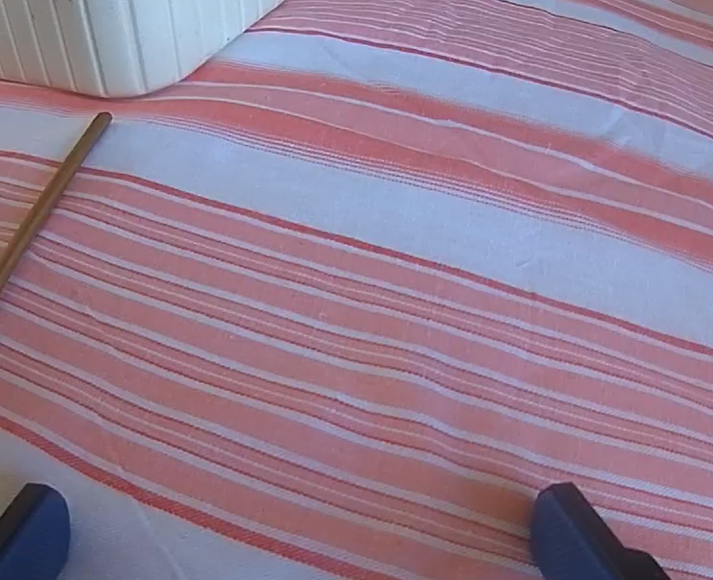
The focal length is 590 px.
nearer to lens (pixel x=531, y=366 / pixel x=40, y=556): pixel x=40, y=556
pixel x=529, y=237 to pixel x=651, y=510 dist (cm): 8.1
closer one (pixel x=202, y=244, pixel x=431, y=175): pixel x=202, y=244
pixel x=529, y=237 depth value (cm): 16.1
